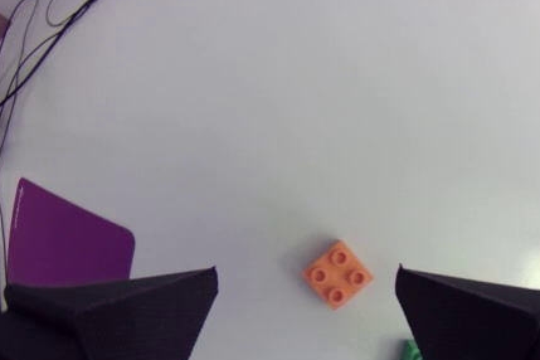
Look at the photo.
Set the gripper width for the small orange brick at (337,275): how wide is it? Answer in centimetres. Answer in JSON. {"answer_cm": 3.1}
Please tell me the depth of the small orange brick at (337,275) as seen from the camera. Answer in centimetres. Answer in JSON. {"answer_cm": 16.4}
